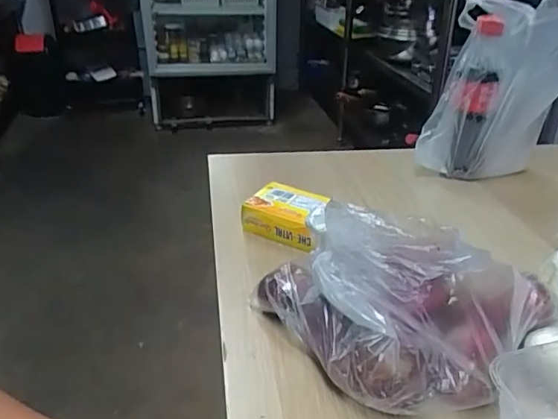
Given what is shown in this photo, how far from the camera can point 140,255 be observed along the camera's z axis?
70.85 inches

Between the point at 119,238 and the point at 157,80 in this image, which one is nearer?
the point at 119,238

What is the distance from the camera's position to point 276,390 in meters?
0.344

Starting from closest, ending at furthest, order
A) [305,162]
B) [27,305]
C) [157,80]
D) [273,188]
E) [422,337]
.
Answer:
[422,337], [273,188], [305,162], [27,305], [157,80]

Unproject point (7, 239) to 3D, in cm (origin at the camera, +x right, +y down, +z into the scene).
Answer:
(-101.8, 11.5, 193.5)

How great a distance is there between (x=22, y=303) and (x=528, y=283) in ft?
5.273

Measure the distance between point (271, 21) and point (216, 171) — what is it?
2230 millimetres

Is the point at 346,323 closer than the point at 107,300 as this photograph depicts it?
Yes

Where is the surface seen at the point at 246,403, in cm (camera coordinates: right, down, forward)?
(-2.1, 12.8, 33.1)

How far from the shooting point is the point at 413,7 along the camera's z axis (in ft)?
6.685

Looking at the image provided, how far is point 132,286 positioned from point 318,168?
109.8cm

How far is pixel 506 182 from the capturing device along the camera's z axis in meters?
0.644

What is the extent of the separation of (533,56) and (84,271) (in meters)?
1.539

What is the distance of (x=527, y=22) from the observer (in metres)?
0.542

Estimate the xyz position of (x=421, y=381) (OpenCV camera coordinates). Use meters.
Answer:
(0.086, 0.104, 0.304)

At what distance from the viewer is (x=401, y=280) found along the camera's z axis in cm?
31.3

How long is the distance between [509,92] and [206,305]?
1.102 metres

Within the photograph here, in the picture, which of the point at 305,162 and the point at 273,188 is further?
the point at 305,162

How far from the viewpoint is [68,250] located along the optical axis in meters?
1.953

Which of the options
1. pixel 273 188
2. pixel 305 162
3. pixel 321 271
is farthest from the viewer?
pixel 305 162

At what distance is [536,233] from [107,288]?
139.9 cm

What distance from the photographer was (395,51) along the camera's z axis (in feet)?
6.538

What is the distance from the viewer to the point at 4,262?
1712 mm
